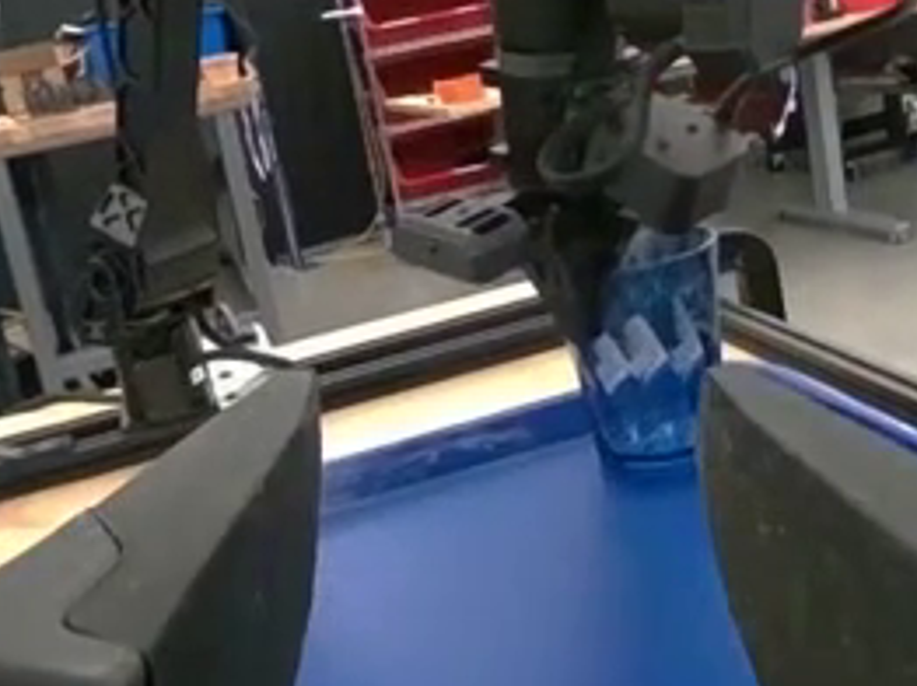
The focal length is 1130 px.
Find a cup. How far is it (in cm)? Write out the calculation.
Pixel: (656, 362)
Endpoints: (582, 351), (719, 351)
Size in pixels = 719 - 582 = 137 px
Physical size ~ 6.9 cm
Distance from the camera = focal length * physical size / size in pixels = 1130 * 6.9 / 137 = 56.9 cm
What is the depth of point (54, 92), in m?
2.841
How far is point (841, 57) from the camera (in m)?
3.999
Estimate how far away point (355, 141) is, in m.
4.020
